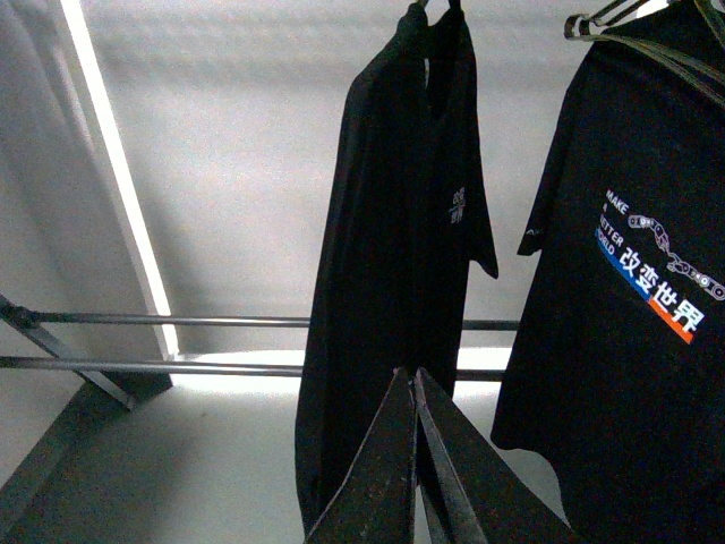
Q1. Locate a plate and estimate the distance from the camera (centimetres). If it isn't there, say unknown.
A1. unknown

Q2. Where in the image can you see a printed black shirt? If it isn't there, say unknown.
A2. 634,285

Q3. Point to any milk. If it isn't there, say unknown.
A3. unknown

Q4. Distance from point 602,67 to point 453,436?
A4. 62.2 cm

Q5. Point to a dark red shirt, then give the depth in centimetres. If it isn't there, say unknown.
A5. unknown

